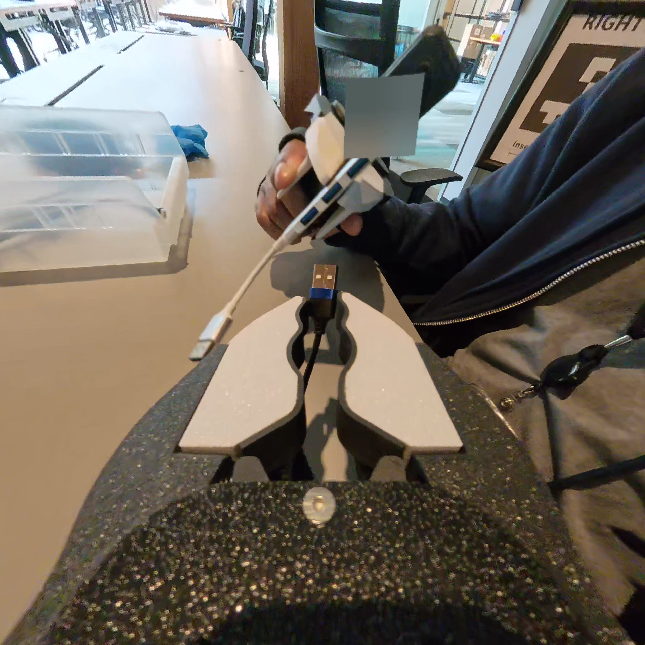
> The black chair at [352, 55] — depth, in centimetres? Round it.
73 cm.
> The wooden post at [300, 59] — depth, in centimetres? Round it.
122 cm.
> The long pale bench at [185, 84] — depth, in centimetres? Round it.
95 cm.
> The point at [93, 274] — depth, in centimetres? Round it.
30 cm.
